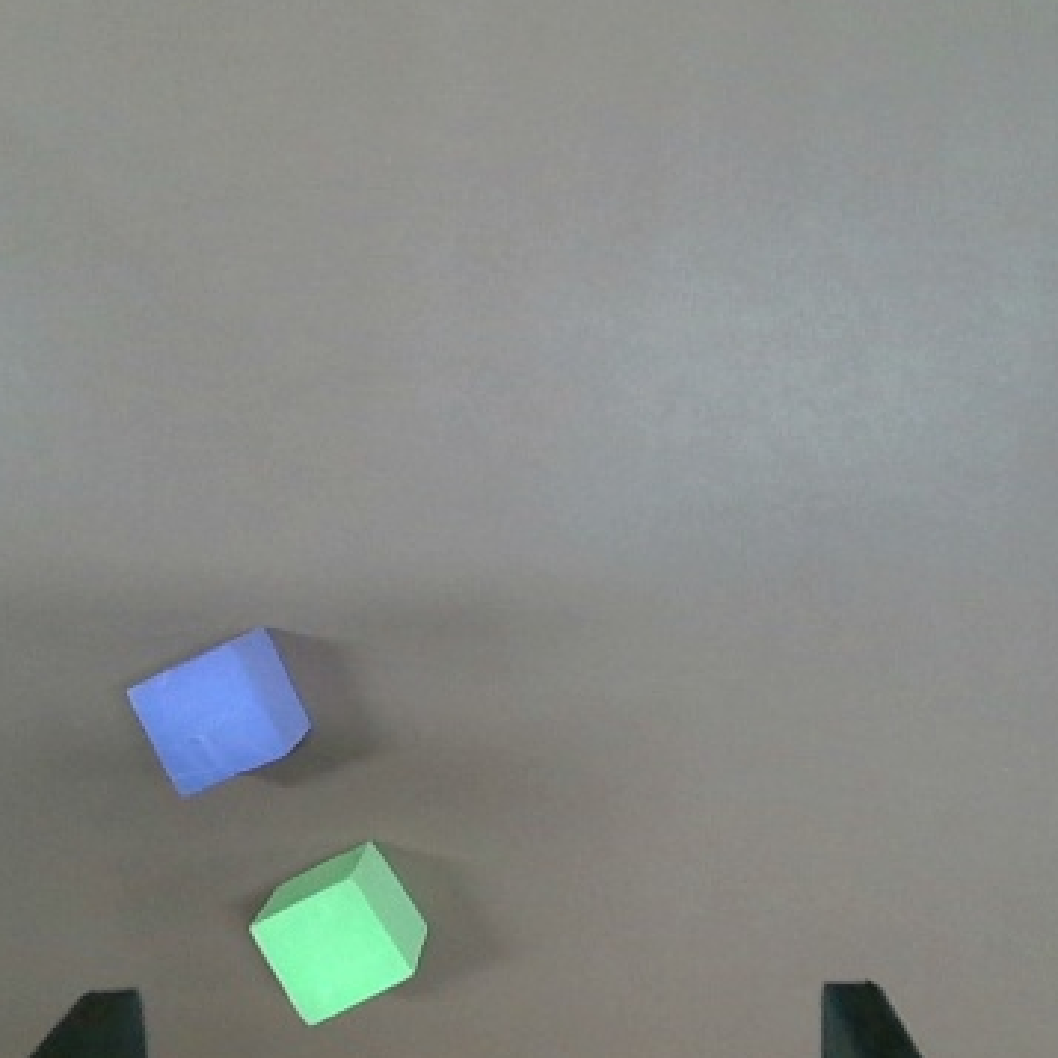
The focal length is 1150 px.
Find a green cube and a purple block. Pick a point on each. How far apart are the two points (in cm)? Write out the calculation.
Green cube: at (342, 932), depth ~ 56.1 cm
Purple block: at (223, 712), depth ~ 55.2 cm
Difference in the image plane ~ 12.2 cm
Depth difference = 56.1 - 55.2 = 0.9 cm
Total distance = sqrt(difference in the image plane**2 + depth difference**2) = sqrt(12.2**2 + 0.9**2) = 12.2 cm
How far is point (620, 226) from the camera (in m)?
0.579
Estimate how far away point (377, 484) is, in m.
0.597
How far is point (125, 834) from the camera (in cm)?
62.3
